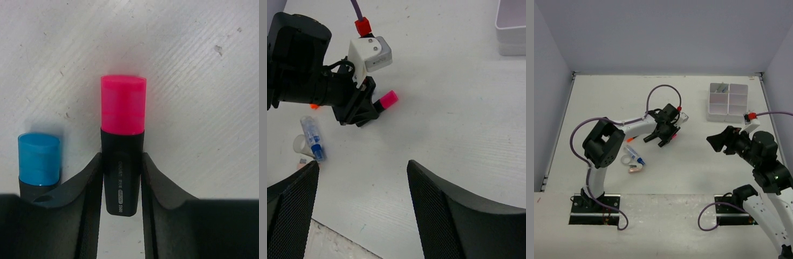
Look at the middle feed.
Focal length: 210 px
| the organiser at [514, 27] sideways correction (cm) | right: 19.8 |
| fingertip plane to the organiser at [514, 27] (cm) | 20.2 |
